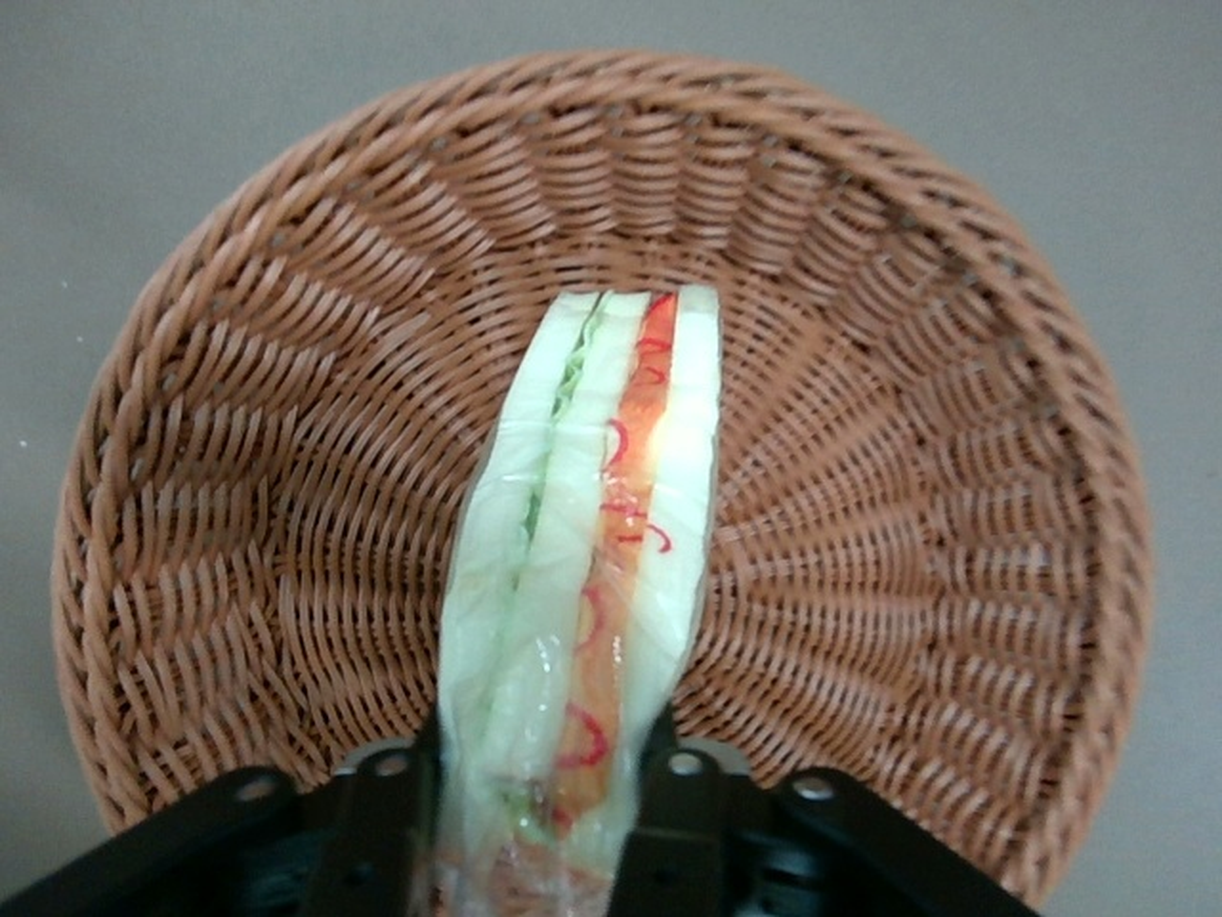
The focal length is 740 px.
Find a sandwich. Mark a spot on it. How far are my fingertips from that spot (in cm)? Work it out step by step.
Where the fingertips would meet: pixel (561, 705), depth ≈ 16.3 cm
Sandwich: pixel (590, 556), depth ≈ 14.0 cm
Forward = object depth − fingertip depth = 14.0 − 16.3 = -2.3 cm
Right of the fingertips ≈ 0.7 cm
Down from the fingertips ≈ -3.6 cm
Total distance = √(forward² + right² + down²) = √((-2.3)² + 0.7² + (-3.6)²) = 4.3 cm
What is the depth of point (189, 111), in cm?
23.4
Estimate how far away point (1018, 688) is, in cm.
22.0
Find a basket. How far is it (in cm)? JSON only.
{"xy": [915, 537], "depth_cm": 24.1}
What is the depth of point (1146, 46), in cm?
25.0
